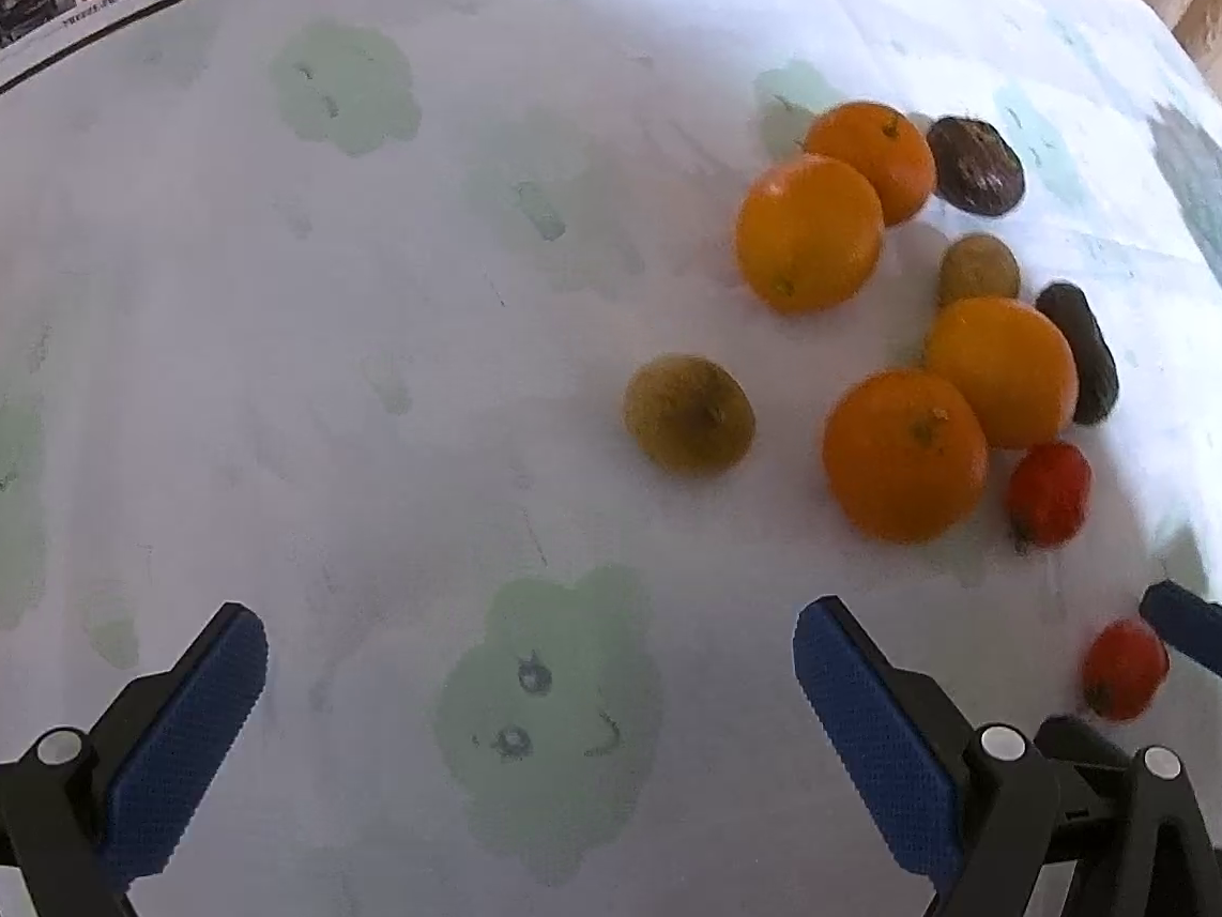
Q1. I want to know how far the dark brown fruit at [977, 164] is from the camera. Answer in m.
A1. 0.164 m

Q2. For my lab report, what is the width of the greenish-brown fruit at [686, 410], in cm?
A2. 2.4 cm

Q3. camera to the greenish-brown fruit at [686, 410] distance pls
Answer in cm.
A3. 12.7 cm

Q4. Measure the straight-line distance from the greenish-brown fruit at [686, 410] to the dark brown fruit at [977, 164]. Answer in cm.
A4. 14.3 cm

